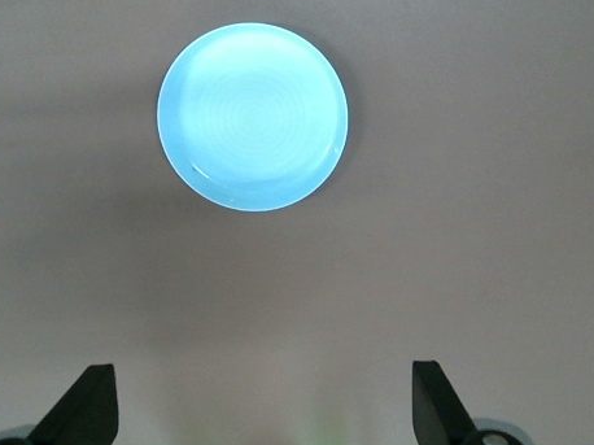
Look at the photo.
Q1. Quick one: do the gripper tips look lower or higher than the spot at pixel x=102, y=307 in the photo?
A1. Lower.

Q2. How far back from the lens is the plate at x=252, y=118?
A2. Around 0.50 metres.

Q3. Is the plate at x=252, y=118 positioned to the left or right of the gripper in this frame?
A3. Left.

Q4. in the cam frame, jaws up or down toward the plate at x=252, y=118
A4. Up.

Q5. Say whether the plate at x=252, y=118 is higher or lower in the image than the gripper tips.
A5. Higher.

